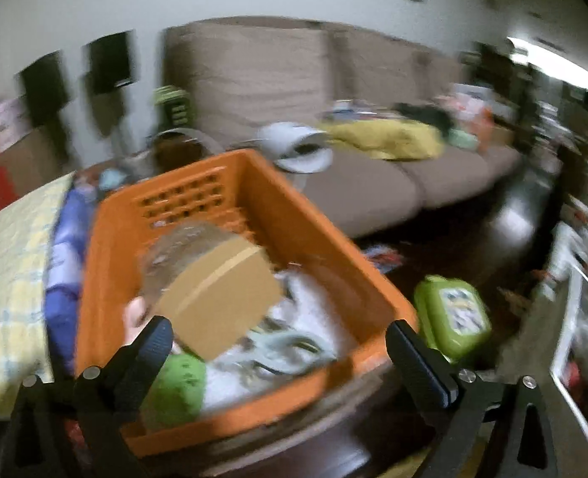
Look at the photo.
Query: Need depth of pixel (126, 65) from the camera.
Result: The depth is 62cm.
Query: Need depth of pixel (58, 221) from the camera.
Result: The depth is 22cm.
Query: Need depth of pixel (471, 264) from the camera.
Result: The depth is 97cm.
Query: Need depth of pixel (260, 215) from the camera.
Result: The depth is 35cm.
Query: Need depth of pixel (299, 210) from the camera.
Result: The depth is 25cm.
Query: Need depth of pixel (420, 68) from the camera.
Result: The depth is 109cm.
